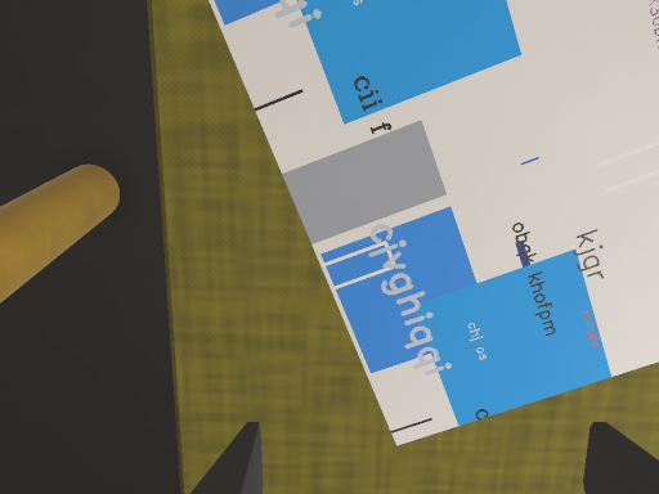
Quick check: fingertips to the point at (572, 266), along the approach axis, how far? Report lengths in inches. around 4.1 inches
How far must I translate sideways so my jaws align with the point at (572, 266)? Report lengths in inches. 2.6 inches to the right
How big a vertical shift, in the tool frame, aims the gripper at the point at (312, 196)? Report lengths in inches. 1.0 inches up
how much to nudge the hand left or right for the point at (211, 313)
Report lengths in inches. 2.4 inches to the left
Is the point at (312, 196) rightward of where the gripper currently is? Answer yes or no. no
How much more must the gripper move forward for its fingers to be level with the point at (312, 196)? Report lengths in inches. around 4.1 inches
